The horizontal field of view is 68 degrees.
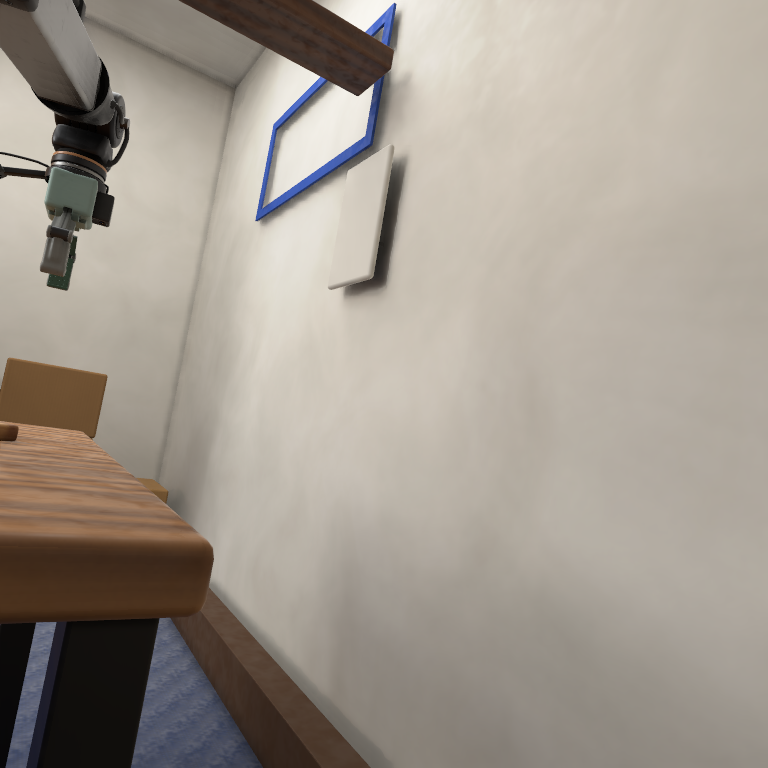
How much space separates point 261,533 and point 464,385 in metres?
1.002

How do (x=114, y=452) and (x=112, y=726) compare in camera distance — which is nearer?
(x=112, y=726)

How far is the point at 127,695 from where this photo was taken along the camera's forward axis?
353mm

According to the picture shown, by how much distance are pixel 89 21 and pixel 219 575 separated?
2839 mm

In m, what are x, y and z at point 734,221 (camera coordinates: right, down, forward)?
(0.455, -0.211, 0.730)

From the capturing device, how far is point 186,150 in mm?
3151

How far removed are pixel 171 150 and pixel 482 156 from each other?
8.163ft

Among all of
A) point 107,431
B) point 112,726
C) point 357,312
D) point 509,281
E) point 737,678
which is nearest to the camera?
point 112,726

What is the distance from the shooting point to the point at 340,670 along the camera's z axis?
1.289 m

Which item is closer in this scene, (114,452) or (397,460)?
(397,460)

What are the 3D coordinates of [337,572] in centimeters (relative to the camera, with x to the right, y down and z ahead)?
(-11.4, 46.1, 137.8)

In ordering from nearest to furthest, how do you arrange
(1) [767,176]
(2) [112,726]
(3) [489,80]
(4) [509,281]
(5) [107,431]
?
(2) [112,726], (1) [767,176], (4) [509,281], (3) [489,80], (5) [107,431]

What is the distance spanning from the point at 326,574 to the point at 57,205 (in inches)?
41.04

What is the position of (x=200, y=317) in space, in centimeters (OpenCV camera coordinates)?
(-97.5, -35.3, 298.9)

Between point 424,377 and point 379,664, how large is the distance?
0.609 metres

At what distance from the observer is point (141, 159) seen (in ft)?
9.925

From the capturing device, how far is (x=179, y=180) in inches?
123.32

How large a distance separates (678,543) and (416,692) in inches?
23.81

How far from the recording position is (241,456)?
2084 millimetres

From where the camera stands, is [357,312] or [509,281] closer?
[509,281]

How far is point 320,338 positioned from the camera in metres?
1.706

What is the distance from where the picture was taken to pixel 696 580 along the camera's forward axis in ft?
2.256

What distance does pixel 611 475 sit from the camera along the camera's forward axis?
80.9 cm
